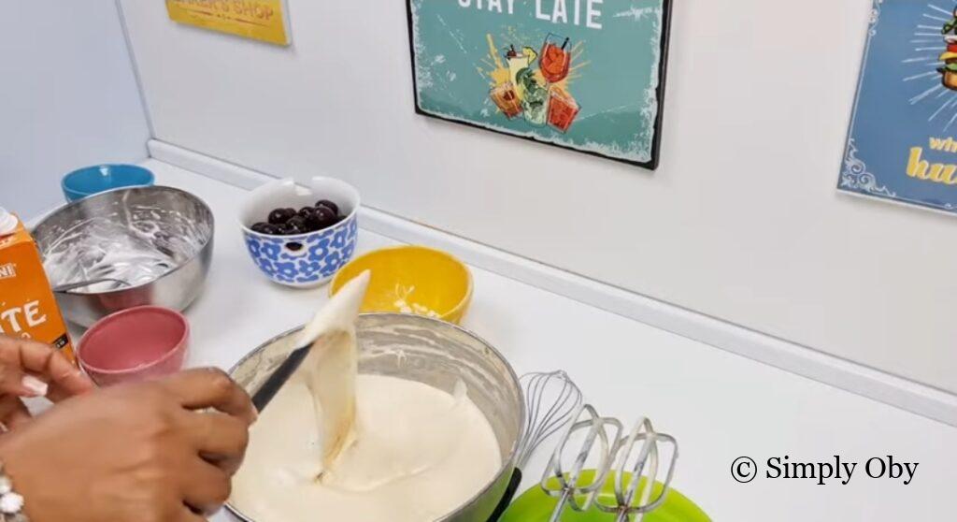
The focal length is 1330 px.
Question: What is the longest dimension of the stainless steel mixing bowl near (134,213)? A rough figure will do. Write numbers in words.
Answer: twenty centimetres

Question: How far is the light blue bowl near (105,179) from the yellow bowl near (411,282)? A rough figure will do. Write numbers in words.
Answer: forty-four centimetres

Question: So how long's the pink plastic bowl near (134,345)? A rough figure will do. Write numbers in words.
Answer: twelve centimetres

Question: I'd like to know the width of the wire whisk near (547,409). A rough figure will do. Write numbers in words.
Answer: five centimetres

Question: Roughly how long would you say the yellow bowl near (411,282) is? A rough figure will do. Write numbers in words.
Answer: sixteen centimetres

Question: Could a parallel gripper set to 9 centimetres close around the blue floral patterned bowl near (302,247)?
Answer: no

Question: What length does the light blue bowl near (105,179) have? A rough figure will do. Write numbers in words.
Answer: twelve centimetres

